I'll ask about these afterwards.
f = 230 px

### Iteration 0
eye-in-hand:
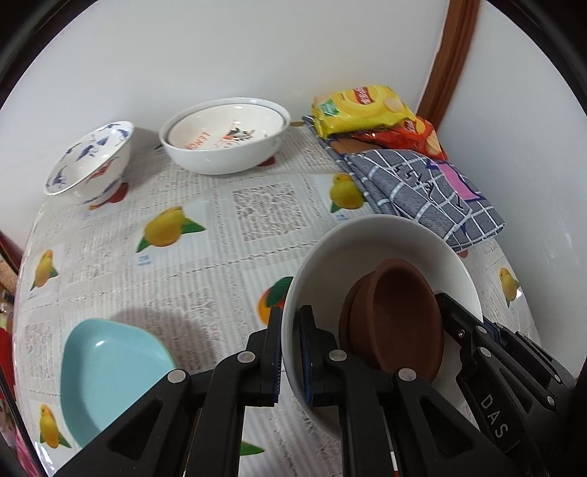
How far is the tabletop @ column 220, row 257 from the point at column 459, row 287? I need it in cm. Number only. 21.9
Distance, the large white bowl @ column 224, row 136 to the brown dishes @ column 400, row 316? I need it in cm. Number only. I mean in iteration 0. 37.4

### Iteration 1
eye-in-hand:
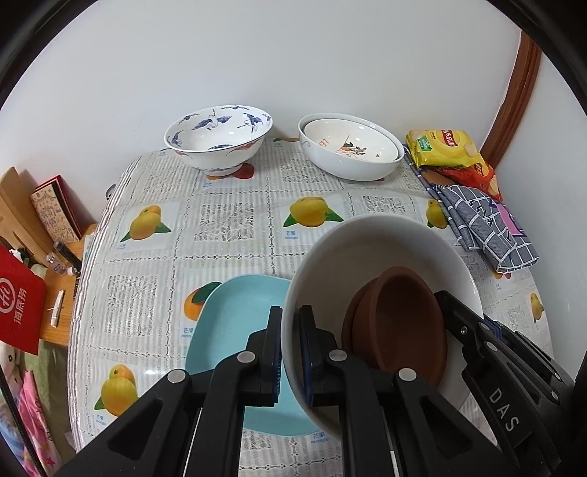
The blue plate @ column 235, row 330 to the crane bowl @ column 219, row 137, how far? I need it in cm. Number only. 35.3
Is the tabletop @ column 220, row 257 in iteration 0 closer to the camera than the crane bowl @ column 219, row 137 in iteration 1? yes
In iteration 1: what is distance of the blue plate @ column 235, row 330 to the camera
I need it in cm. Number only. 20.9
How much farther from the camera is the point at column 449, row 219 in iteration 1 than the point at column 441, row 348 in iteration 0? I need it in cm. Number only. 23.1
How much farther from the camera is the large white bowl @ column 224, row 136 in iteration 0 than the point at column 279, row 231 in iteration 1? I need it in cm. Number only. 5.0
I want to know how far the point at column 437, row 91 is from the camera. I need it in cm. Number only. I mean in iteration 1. 34.0
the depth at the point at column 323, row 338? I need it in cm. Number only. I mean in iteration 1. 8.7
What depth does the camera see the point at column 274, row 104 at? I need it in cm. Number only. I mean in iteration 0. 31.3
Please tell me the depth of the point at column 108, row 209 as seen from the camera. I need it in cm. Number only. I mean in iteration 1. 30.0
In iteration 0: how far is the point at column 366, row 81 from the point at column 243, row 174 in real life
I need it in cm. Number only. 37.0
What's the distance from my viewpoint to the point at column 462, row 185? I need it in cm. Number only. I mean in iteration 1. 40.4
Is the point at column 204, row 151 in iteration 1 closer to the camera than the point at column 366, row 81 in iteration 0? yes
